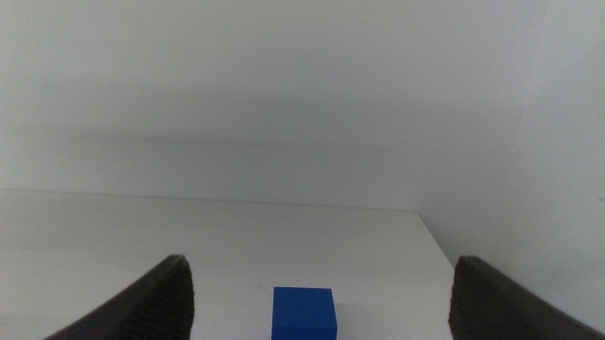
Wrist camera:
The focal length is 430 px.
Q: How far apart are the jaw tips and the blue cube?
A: Approx. 24.3 centimeters.
